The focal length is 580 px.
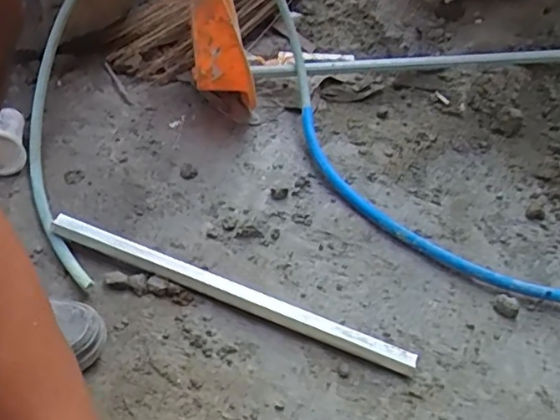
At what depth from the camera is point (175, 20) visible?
107.6cm

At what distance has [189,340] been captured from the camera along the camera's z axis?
68.3cm

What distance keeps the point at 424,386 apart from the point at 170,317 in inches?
12.35

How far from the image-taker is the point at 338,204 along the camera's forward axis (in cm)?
86.5

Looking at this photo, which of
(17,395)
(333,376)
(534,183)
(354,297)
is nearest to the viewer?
(17,395)

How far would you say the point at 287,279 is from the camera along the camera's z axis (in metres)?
0.779

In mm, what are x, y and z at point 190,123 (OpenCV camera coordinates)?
(-156, -149, 992)

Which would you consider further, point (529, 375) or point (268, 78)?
point (268, 78)

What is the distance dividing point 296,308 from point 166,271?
170mm

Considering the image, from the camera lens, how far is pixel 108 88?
1.020m

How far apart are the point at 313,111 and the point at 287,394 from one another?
55.4cm

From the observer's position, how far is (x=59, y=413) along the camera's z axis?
32.3 centimetres

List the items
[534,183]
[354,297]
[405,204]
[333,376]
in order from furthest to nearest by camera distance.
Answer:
[534,183] → [405,204] → [354,297] → [333,376]

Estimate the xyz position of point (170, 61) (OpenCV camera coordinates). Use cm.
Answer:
(-21.1, -28.6, 110.1)

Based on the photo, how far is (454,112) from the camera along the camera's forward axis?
1049 mm

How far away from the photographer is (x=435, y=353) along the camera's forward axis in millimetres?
723

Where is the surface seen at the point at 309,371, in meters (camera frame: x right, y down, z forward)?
(0.035, 0.192, 0.688)

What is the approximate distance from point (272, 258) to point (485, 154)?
0.468 meters

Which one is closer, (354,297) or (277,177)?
(354,297)

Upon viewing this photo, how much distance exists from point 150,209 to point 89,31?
41.9 centimetres

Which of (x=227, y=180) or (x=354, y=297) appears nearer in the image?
(x=354, y=297)

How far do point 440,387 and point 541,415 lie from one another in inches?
4.68

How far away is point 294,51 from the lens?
1.108 m
